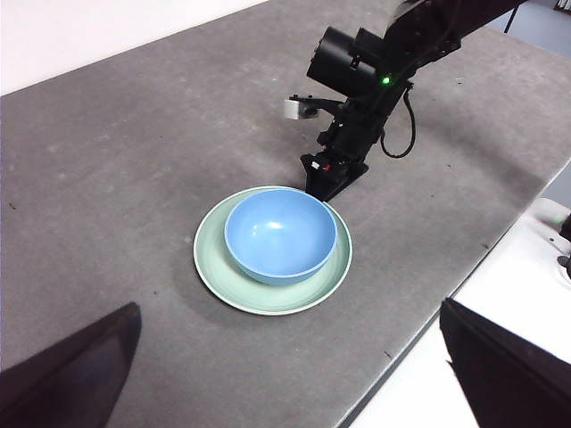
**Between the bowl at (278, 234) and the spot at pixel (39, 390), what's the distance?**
18.4 in

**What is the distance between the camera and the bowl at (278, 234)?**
21.5 in

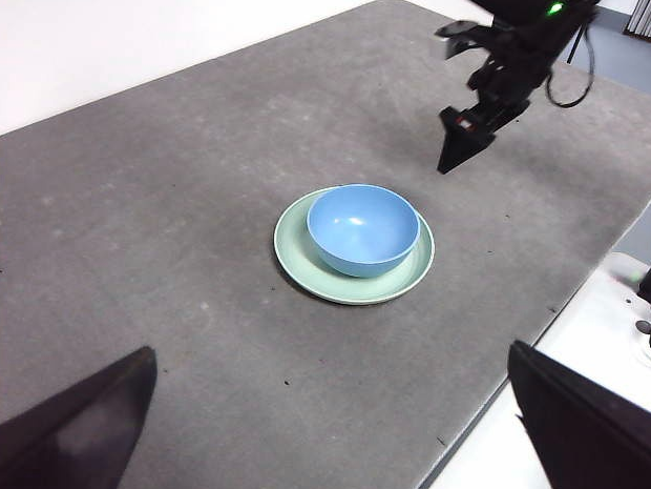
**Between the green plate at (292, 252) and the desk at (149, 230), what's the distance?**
7.6 in

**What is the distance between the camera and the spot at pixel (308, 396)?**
18.6 in

